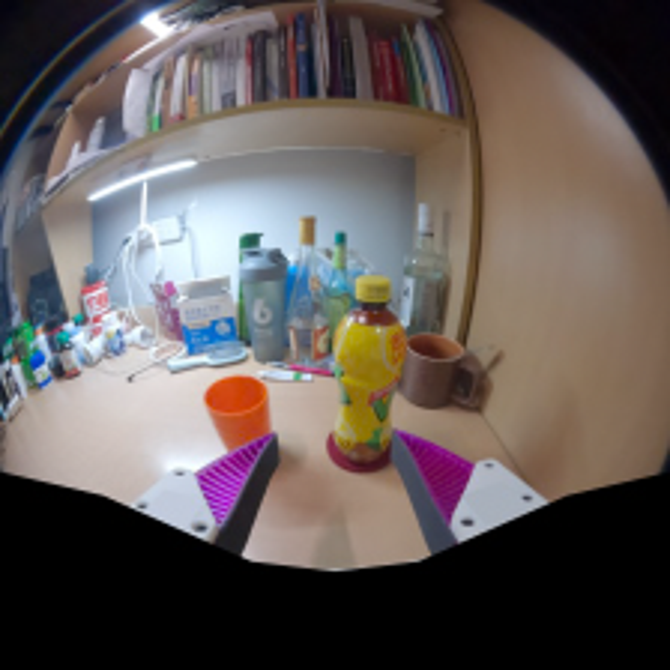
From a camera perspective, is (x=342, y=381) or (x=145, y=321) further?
(x=145, y=321)

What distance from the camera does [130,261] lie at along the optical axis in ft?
1.91

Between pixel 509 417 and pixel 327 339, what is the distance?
35.1 cm

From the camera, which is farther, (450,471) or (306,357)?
(306,357)

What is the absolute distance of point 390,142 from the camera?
43.0 cm

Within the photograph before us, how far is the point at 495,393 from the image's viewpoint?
34.2cm

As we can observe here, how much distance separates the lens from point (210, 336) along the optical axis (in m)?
0.53

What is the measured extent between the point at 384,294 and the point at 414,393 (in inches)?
9.08

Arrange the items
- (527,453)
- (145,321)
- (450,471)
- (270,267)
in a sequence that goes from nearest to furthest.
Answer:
(450,471)
(527,453)
(270,267)
(145,321)

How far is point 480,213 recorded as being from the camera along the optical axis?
0.34 m

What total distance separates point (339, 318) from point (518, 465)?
0.42 metres

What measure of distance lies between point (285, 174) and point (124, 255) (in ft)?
1.77

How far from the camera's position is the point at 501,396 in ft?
1.07

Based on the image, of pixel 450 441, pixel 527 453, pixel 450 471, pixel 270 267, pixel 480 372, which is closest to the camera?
pixel 450 471

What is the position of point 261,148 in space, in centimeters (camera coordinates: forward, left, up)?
(46.2, 17.0, 42.0)

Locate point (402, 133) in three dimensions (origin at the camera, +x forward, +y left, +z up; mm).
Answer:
(363, -121, 370)

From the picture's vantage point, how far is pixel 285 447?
318 millimetres

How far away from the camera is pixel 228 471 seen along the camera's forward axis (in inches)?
3.94

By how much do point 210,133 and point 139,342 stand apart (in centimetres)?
52.7

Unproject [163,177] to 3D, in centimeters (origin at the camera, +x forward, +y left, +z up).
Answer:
(54.9, 53.1, 47.6)

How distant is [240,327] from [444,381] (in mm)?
443

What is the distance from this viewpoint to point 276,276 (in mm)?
450
